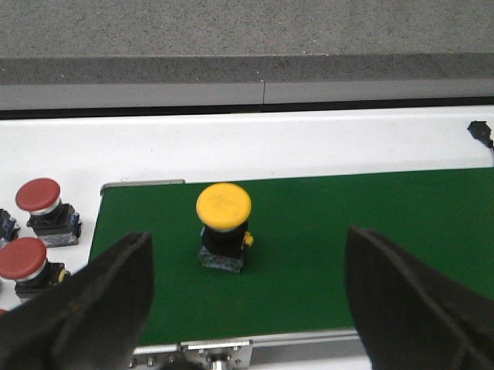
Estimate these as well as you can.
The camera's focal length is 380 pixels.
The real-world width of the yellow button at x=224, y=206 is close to 3.8 cm.
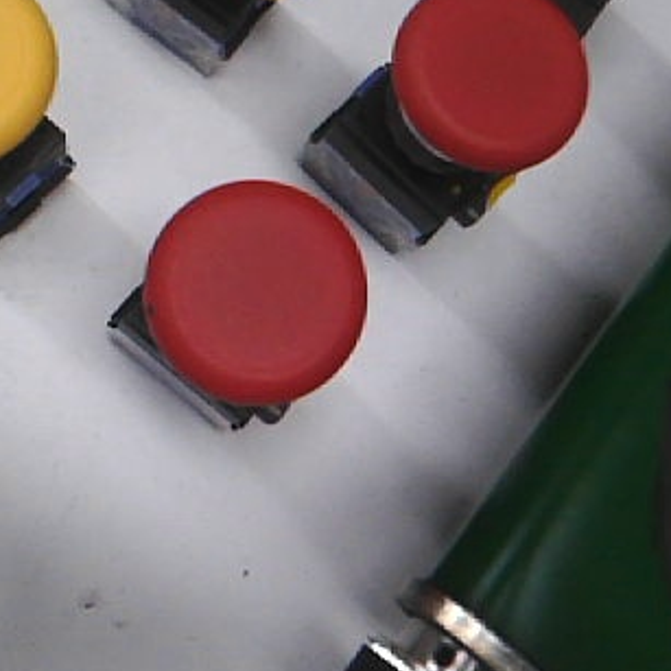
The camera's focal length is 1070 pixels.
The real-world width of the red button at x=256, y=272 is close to 3.8 cm.
